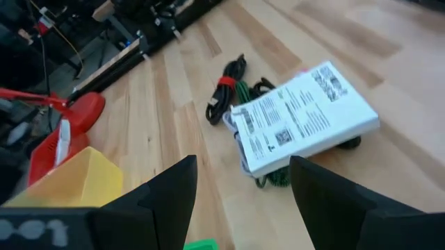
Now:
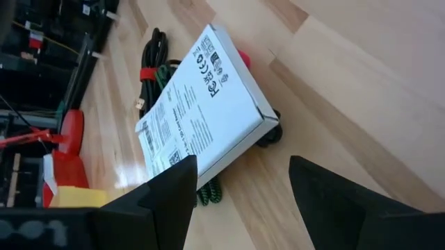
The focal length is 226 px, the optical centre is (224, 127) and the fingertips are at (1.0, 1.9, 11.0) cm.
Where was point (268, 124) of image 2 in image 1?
[378, 123]
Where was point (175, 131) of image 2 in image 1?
[286, 117]
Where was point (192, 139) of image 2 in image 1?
[306, 123]
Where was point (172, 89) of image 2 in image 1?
[284, 91]
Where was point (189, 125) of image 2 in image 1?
[304, 114]
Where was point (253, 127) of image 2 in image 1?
[369, 121]
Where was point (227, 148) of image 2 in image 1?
[338, 133]
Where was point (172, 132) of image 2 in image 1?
[282, 118]
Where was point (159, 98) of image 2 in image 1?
[265, 96]
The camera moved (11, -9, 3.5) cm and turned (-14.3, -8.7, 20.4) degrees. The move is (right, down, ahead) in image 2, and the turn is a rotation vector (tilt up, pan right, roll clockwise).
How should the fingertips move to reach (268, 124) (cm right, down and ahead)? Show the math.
Match in image 1: (378, 123)
Lens distortion: small
With the camera's turn undone = (378, 123) rotated by (14.3, 8.7, -20.4) degrees = (423, -11)
Disparity in x = 423 - 268 = 155 px
Pixels from centre = 423 - 224 = 199 px
Depth = (focal length * move right - pixels from centre * move ahead) / disparity = (226 * 11 - 199 * 3.5) / 155 = (2486 - 696.5) / 155 = 1789.5 / 155 = 11.5 cm
Right of the camera = (x - centre x) * depth / focal length = (268 - 224) * 11.5 / 226 = 2.2 cm
Down from the camera = (y - centre y) * depth / focal length = (124 - 127) * 11.5 / 226 = -0.2 cm
Offset = (right, down, depth) - fingertips = (2.2, -0.2, 11.5) - (1.0, 1.9, 11.0) = (1.2, -2.1, 0.5) cm
Between the fingers? maybe
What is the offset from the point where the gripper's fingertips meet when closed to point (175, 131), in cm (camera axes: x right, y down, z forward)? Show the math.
Match in image 1: (286, 117)
Lens distortion: small
With the camera's turn undone = (286, 117) rotated by (14.3, 8.7, -20.4) degrees = (310, 27)
Disparity in x = 310 - 175 = 135 px
Pixels from centre = 310 - 224 = 86 px
Depth = (focal length * move right - pixels from centre * move ahead) / disparity = (226 * 11 - 86 * 3.5) / 135 = (2486 - 301) / 135 = 2185 / 135 = 16.2 cm
Right of the camera = (x - centre x) * depth / focal length = (175 - 224) * 16.2 / 226 = -3.5 cm
Down from the camera = (y - centre y) * depth / focal length = (131 - 127) * 16.2 / 226 = 0.3 cm
Offset = (right, down, depth) - fingertips = (-3.5, 0.3, 16.2) - (1.0, 1.9, 11.0) = (-4.5, -1.6, 5.2) cm
Between the fingers? no
